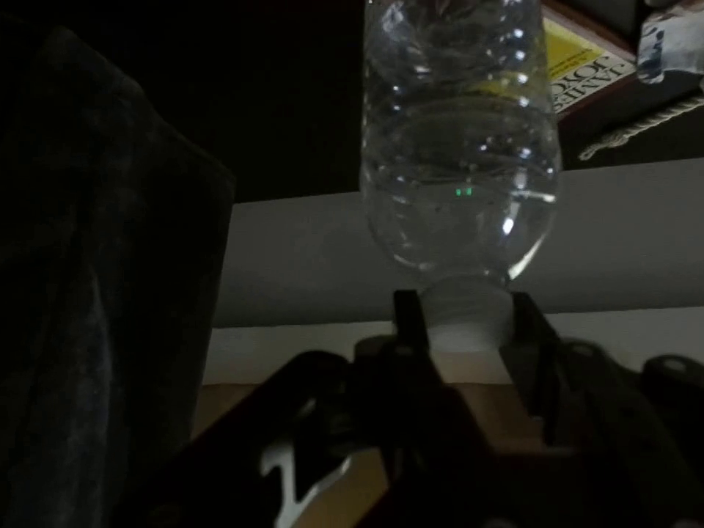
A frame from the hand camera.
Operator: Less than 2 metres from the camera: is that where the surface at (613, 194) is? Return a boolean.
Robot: True
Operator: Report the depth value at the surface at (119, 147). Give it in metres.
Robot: ~0.401 metres.
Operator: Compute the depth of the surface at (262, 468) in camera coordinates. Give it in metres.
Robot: ~0.091 metres.
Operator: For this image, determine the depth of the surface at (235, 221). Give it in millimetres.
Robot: ~920 millimetres.
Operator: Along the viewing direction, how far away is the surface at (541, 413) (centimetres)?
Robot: ~13.5 centimetres.
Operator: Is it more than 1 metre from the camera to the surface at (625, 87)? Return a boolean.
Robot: False
